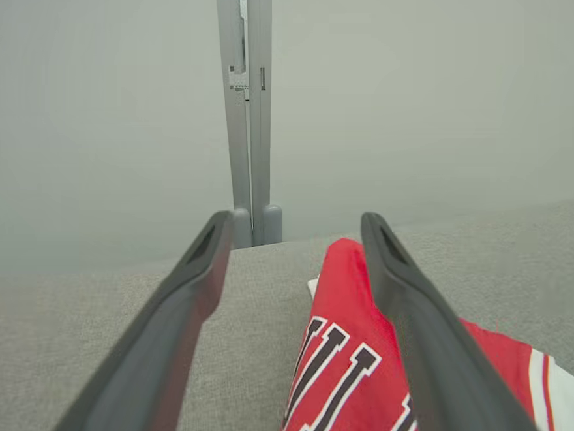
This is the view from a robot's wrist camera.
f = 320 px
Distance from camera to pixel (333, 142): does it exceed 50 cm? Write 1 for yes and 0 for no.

1

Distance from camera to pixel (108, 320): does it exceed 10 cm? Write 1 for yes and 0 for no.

1

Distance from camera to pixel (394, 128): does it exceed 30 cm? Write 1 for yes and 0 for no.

1

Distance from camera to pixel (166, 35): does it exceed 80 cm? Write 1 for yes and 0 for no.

0

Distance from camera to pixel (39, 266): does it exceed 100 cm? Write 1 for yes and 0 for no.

0

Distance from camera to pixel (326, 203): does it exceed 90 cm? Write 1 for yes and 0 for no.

0

